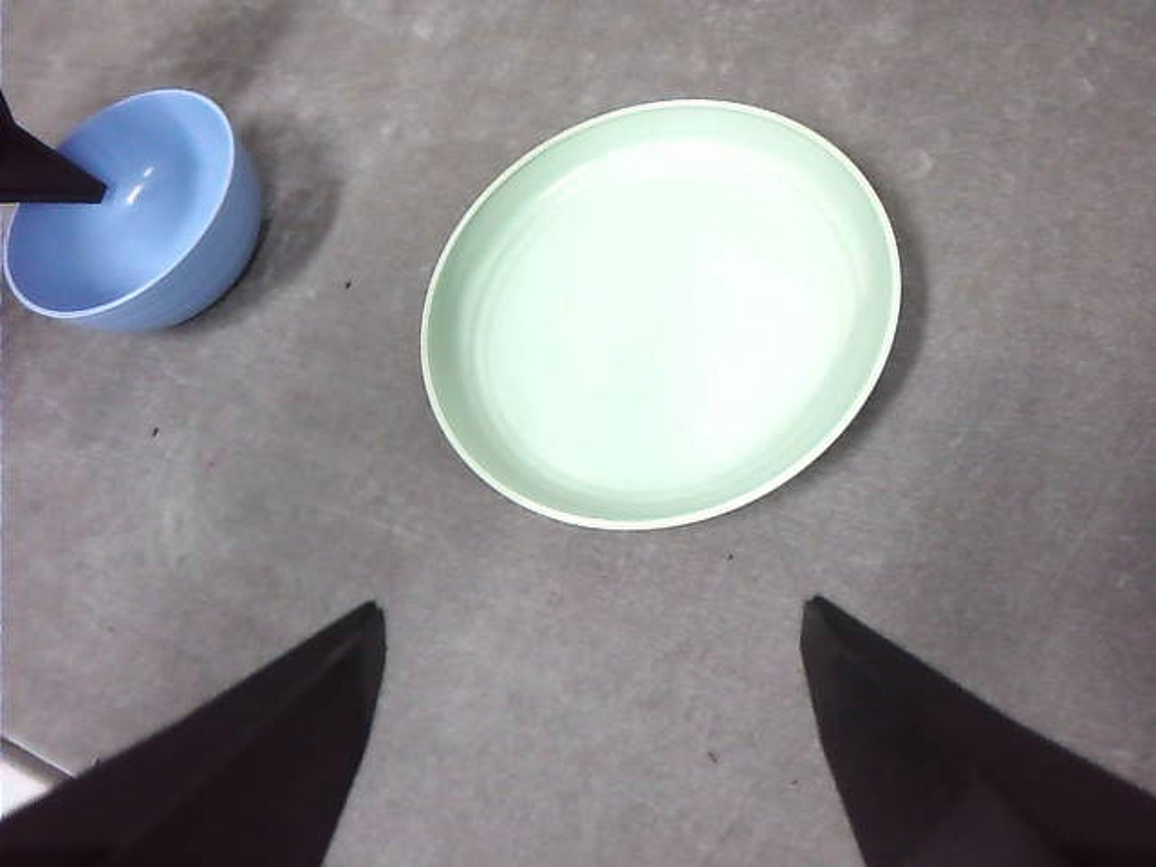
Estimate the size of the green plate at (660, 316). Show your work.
True size ≈ 19.6 cm
Edge pixels: (445, 430), (876, 198)
Apparent size = √((876 - 445)² + (430 - 198)²) = 489 px
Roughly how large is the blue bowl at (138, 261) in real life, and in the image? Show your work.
True size ≈ 13.3 cm
Edge pixels: (14, 288), (246, 157)
Apparent size = √((246 - 14)² + (288 - 157)²) = 266 px
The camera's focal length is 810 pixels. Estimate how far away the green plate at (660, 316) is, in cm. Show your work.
Distance = focal length · true size / apparent size = 810 · 19.6 / 489 = 32.5 cm
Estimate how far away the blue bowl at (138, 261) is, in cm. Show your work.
Distance = focal length · true size / apparent size = 810 · 13.3 / 266 = 40.5 cm
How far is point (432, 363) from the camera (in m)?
0.35
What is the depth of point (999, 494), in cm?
29.3
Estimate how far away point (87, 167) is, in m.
0.45
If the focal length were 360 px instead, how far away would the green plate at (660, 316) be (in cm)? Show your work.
Distance = focal length · true size / apparent size = 360 · 19.6 / 489 = 14.4 cm
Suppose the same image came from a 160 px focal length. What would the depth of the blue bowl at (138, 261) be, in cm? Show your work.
Distance = focal length · true size / apparent size = 160 · 13.3 / 266 = 8.0 cm
